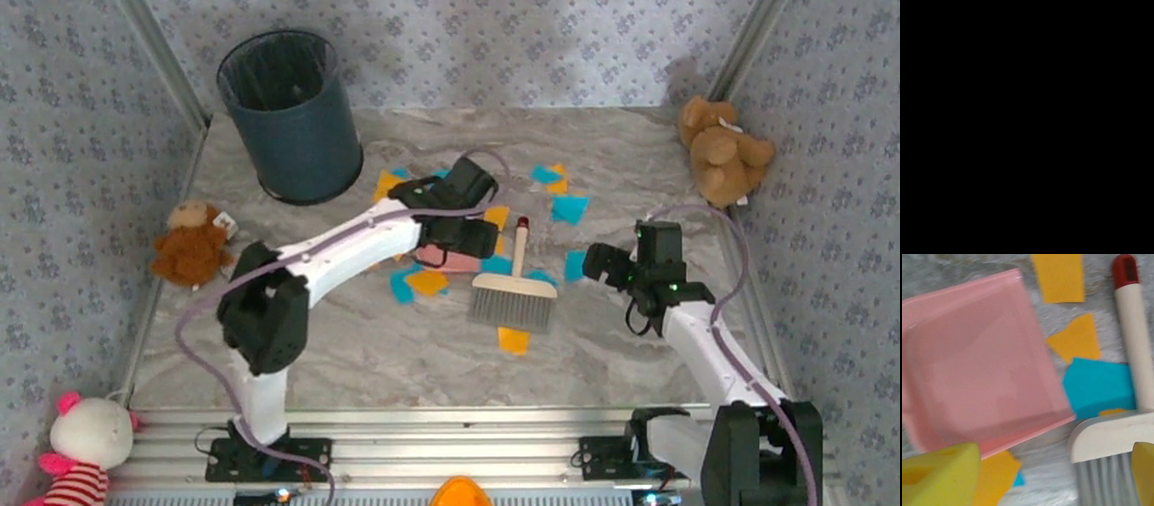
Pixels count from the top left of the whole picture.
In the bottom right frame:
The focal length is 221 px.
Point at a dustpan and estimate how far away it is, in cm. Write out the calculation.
Location: (972, 366)
Opposite edges: (924, 294), (986, 456)
Apparent size = √((986 − 924)² + (456 − 294)²) = 173 px
True size ≈ 15.2 cm
Depth = focal length × true size ÷ apparent size = 221 × 15.2 ÷ 173 = 19.4 cm
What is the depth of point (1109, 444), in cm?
19.0
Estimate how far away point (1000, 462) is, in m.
0.198
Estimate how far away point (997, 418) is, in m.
0.201
